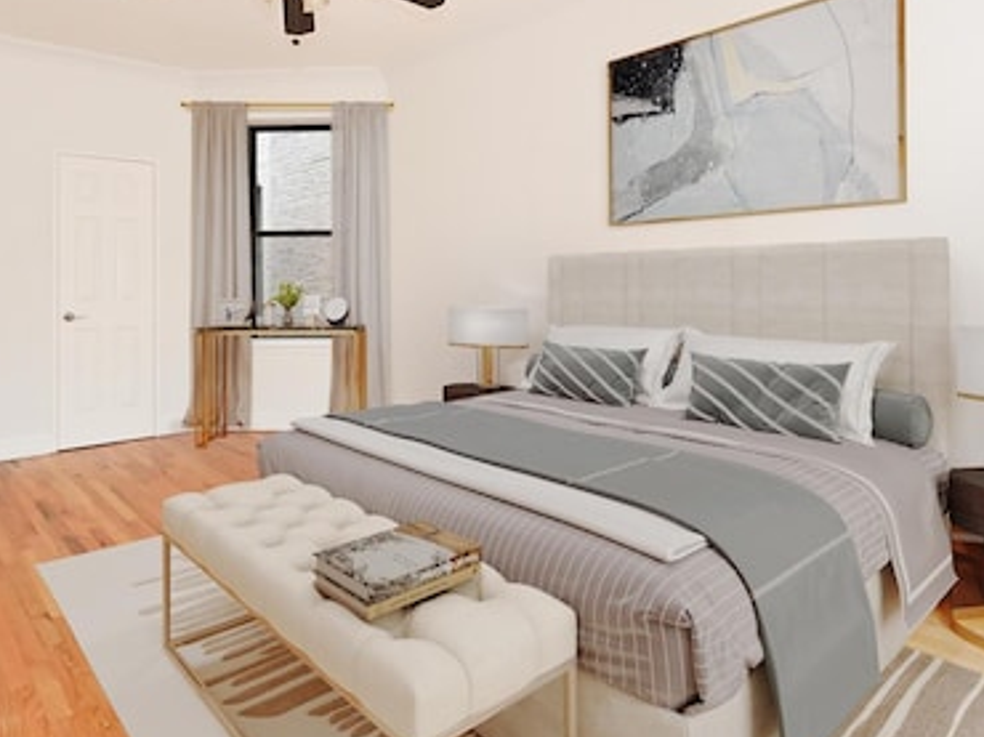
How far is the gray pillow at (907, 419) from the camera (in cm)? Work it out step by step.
Edges: (872, 419), (934, 419)
True size ≈ 22.4 cm
Apparent size = 934 - 872 = 62 px
Focal length ≈ 720 px
Depth = focal length * true size / apparent size = 720 * 22.4 / 62 = 260.1 cm
